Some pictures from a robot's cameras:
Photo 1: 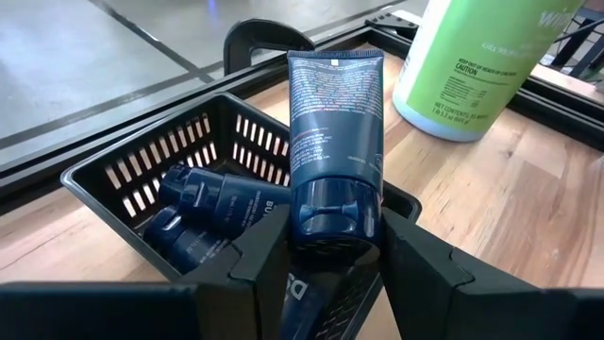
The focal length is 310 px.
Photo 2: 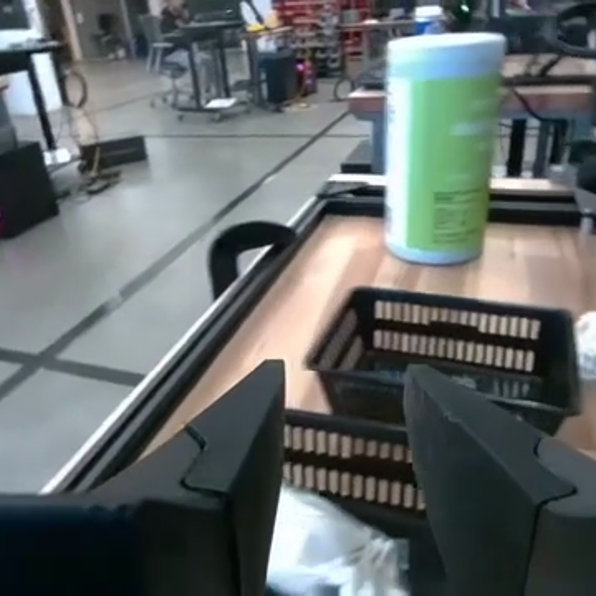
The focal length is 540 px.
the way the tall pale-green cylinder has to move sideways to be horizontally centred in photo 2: left.
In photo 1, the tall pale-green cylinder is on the right.
